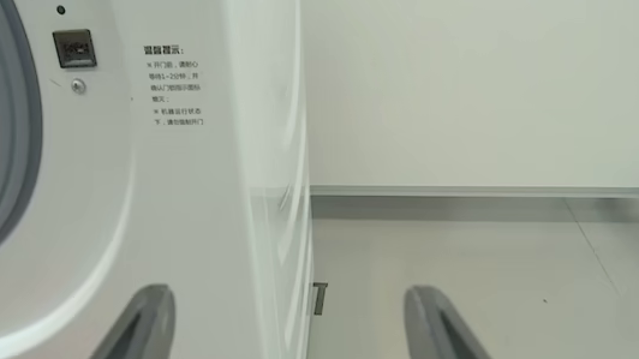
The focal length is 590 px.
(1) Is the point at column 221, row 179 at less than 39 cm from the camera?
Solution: yes
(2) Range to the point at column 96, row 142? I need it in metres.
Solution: 0.303
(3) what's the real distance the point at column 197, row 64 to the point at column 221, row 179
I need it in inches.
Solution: 2.2
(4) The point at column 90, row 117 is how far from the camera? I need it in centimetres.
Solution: 29.8
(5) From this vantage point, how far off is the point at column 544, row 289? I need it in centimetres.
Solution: 76.0
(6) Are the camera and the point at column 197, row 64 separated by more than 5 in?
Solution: yes
